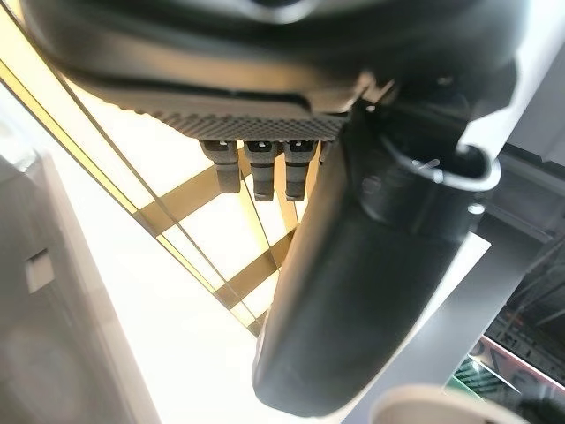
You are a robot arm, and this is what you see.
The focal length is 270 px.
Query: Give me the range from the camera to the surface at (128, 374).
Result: ~8.2 in
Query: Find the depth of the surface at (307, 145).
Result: ~4.4 in
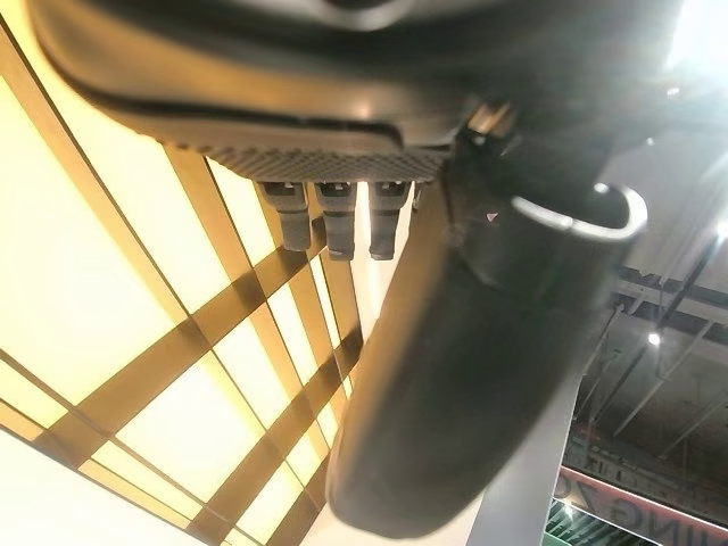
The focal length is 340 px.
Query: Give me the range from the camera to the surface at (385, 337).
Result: ~2.7 in
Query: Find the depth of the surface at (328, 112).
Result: ~2.0 in
